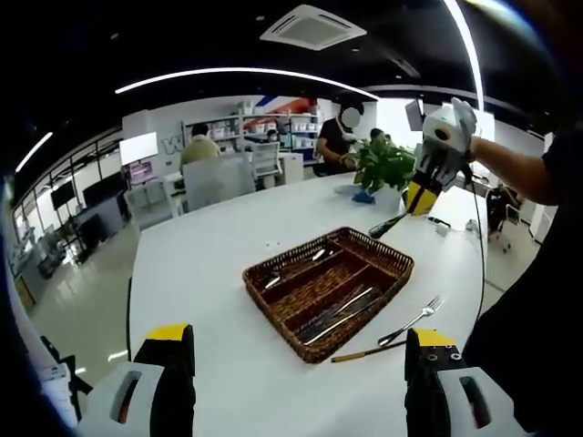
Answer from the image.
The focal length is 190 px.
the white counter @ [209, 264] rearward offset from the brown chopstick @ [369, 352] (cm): 23.8
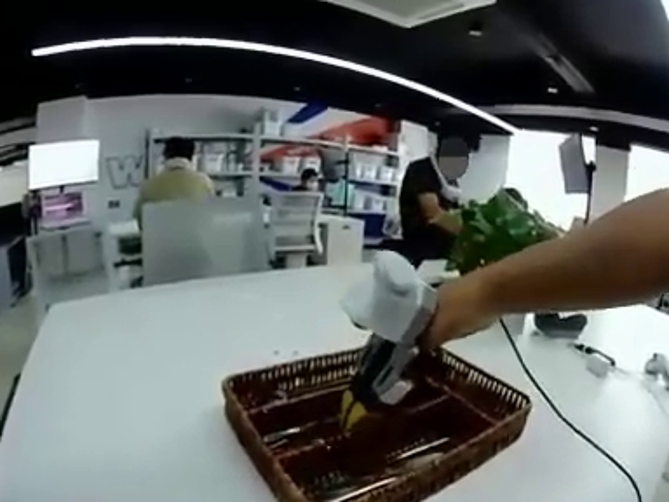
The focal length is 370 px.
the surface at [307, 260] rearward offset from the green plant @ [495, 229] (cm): 248.5
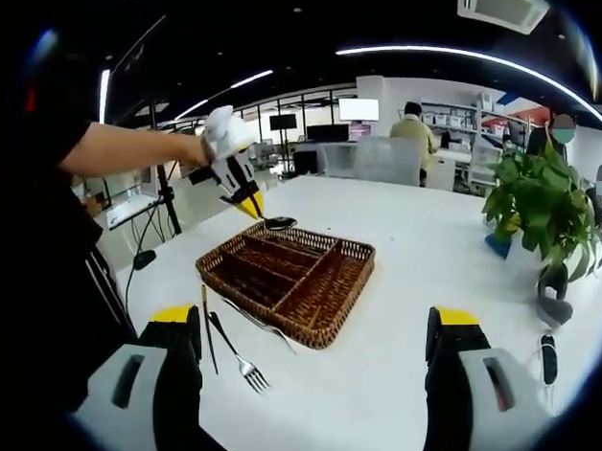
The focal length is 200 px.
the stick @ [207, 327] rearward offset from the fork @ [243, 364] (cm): 6.7
